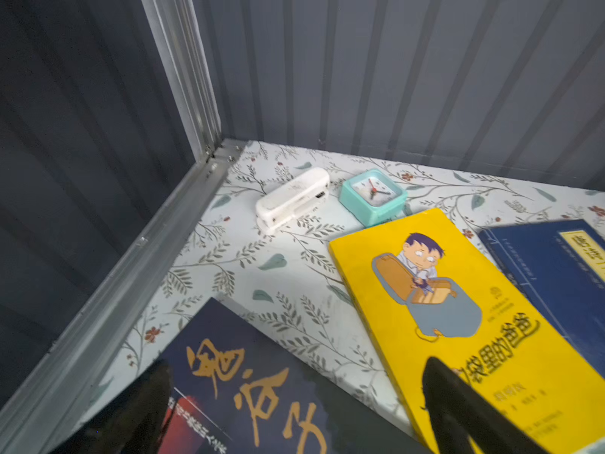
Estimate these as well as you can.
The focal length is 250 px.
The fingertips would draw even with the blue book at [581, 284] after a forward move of 0.140 m.
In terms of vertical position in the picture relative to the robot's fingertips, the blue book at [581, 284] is further up.
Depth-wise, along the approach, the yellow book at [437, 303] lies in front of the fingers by 0.120 m.
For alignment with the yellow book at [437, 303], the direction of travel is right.
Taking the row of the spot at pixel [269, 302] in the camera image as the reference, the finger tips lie below it.
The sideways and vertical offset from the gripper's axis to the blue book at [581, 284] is 0.288 m right and 0.076 m down.
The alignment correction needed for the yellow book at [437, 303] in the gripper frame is 0.134 m right and 0.080 m down.
